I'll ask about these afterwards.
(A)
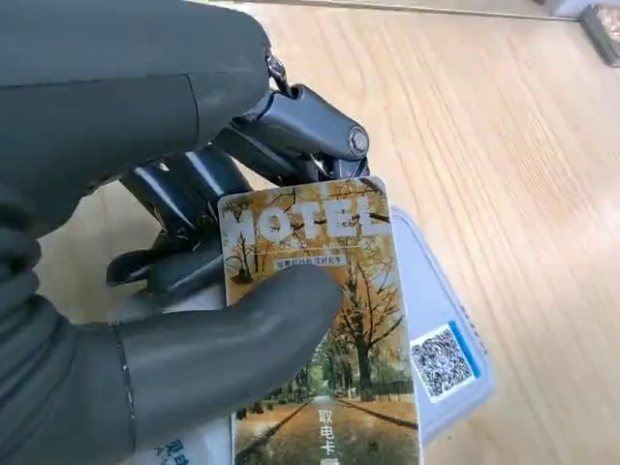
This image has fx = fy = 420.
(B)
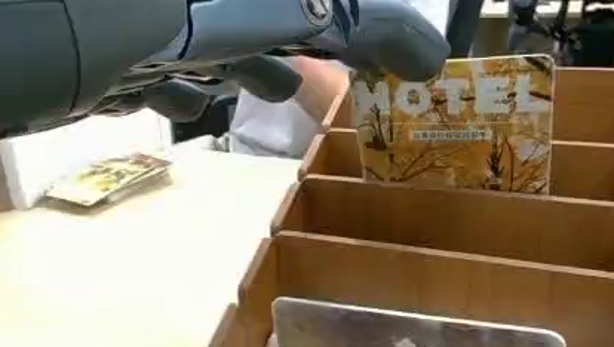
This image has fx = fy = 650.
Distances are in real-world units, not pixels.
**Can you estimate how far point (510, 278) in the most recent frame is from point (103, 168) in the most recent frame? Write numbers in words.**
forty-six centimetres

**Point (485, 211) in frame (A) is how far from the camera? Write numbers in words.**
twenty-three centimetres

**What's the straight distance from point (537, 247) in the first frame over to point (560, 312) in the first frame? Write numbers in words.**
four centimetres

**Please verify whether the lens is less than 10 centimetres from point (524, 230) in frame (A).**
no

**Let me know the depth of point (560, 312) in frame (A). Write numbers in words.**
twenty-one centimetres

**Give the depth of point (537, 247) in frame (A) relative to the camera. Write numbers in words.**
twenty-three centimetres

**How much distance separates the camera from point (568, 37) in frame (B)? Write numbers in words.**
two hundred twenty-two centimetres

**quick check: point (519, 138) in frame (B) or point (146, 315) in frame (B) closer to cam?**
point (519, 138) in frame (B)

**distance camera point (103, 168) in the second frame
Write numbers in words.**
fifty-seven centimetres

